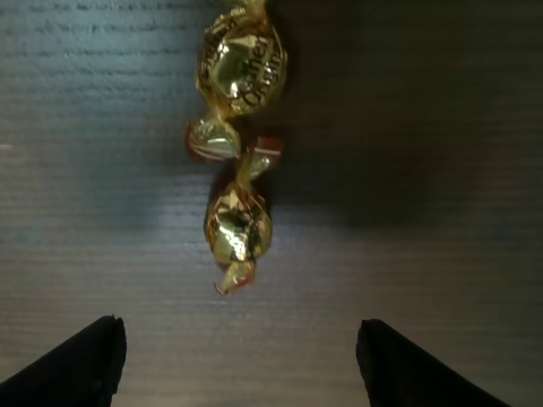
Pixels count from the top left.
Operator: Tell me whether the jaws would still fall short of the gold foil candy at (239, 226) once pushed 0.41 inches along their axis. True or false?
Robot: true
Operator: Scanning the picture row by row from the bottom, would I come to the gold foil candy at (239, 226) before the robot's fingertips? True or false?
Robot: false
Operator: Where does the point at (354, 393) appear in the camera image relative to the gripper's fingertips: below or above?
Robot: below
